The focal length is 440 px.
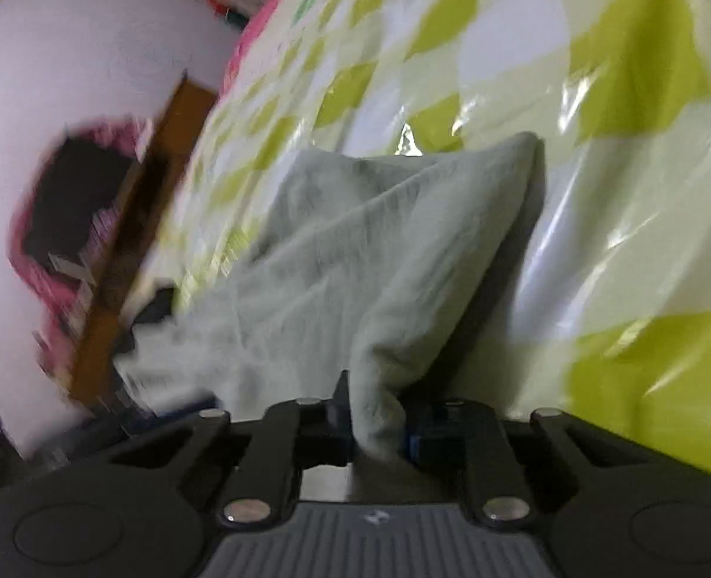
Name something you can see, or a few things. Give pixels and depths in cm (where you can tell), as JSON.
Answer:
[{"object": "pants", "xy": [358, 270]}, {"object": "wooden cabinet", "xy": [141, 211], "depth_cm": 152.4}]

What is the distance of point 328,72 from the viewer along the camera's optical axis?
14.47 inches

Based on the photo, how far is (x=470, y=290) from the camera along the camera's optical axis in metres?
0.123

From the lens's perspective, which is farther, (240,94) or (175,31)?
(175,31)

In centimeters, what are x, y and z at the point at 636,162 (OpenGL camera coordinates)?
(7.9, 3.6, -10.2)

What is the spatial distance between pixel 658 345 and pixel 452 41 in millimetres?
197

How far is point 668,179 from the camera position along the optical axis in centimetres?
9.2

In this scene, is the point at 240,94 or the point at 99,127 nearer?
the point at 240,94

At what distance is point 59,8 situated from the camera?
1687 mm

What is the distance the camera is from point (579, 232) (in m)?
0.114

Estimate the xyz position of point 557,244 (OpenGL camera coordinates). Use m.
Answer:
(0.059, 0.013, -0.119)

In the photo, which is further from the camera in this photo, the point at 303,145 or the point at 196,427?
the point at 303,145

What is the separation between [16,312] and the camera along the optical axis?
153.4 cm

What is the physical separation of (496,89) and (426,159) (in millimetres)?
44

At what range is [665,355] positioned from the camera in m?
0.083

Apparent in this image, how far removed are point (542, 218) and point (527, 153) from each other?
0.074 ft

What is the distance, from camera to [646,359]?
0.286 ft

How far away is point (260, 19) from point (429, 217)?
4.622ft
